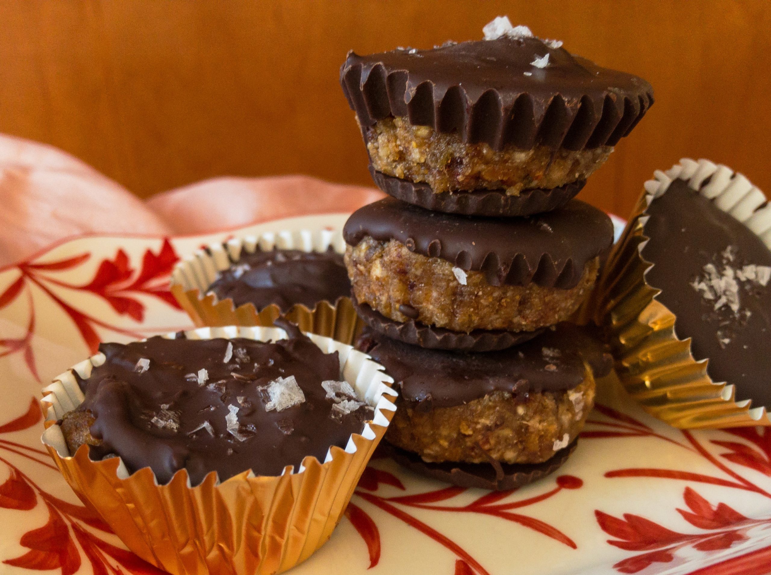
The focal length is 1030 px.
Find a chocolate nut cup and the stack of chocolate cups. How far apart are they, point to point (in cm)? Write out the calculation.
Chocolate nut cup: pixel (490, 112), depth: about 18.0 cm
Stack of chocolate cups: pixel (483, 246), depth: about 19.1 cm
Difference across the image: about 2.3 cm
Depth difference = 19.1 - 18.0 = 1.1 cm
Total distance = sqrt(difference across the image^2 + depth difference^2) = sqrt(2.3^2 + 1.1^2) = 2.5 cm
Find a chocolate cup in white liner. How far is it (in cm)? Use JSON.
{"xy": [247, 314], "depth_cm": 25.2}
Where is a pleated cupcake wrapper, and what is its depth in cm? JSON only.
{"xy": [226, 505], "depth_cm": 17.5}
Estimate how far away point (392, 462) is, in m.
0.22
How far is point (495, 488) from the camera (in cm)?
21.1
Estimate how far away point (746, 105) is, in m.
0.34
